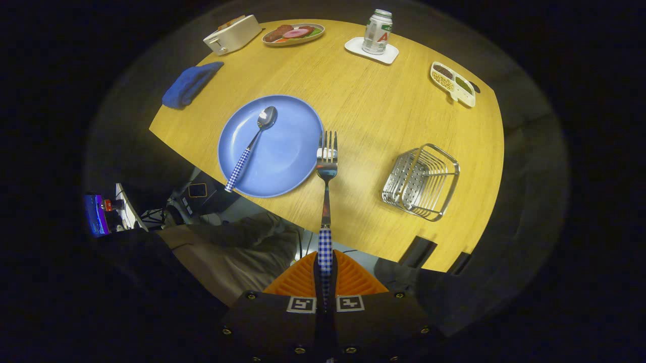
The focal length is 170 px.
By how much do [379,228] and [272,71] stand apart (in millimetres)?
465

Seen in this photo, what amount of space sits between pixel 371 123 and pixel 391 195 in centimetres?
15.9

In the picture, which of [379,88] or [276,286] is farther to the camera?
[379,88]

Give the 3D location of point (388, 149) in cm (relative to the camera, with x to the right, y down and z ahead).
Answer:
(11.6, -8.2, 28.4)

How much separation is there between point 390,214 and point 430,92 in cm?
35.7

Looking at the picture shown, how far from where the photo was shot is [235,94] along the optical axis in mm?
290

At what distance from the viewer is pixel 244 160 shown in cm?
25.9

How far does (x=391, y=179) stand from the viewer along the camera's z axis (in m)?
0.272

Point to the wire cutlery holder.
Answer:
[423, 182]

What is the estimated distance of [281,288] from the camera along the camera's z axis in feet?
0.267

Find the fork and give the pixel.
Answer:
(327, 166)

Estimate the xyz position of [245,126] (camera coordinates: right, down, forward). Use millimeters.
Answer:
(-160, -140, 278)

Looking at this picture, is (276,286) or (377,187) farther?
(377,187)

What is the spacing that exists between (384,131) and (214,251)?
42.0 centimetres

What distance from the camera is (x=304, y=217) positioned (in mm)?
286

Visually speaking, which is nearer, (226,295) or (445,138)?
(226,295)

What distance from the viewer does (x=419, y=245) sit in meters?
0.269

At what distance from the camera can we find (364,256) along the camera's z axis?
1.035 meters

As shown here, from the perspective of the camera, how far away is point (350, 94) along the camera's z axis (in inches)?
11.13
